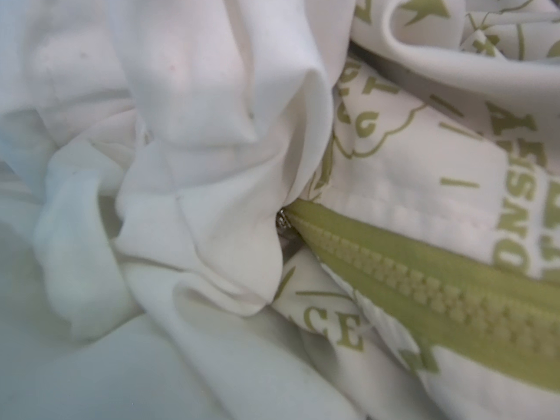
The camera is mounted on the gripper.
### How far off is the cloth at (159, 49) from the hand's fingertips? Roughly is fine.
9 cm

